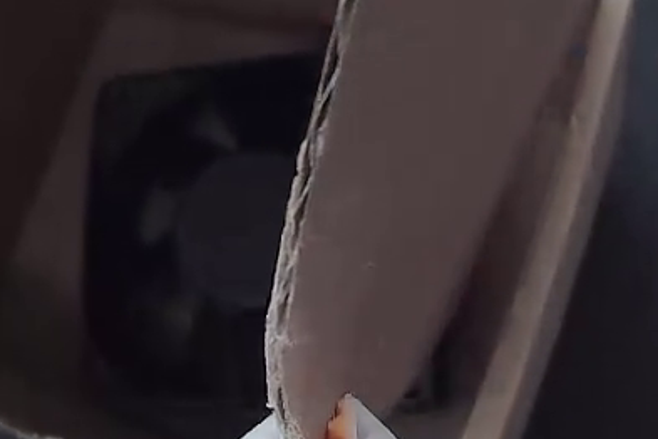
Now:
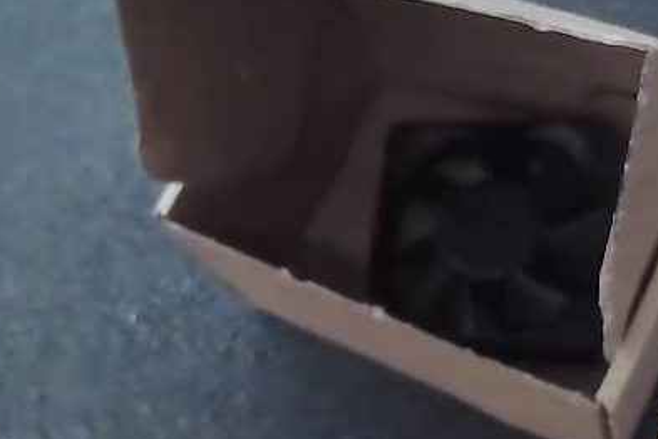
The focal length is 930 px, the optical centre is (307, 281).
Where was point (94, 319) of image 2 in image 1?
out of view
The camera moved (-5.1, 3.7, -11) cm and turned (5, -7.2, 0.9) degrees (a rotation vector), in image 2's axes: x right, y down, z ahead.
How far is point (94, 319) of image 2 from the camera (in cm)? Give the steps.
Same point in image 1: out of view, so can't triangulate
Estimated depth ≈ 43.4 cm
